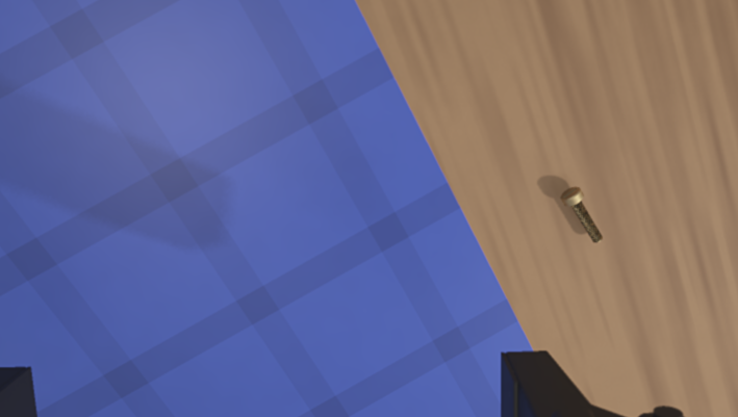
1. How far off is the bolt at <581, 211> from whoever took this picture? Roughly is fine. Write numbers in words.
eighteen centimetres
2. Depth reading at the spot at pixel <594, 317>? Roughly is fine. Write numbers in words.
twenty centimetres
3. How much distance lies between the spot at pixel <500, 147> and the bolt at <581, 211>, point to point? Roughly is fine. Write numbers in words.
three centimetres
